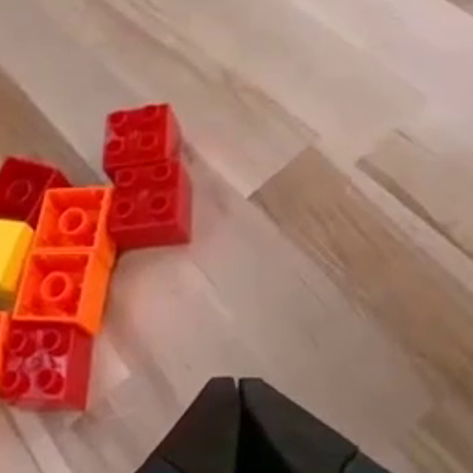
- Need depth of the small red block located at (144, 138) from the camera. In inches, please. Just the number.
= 10.8
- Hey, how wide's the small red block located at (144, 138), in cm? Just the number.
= 3.5
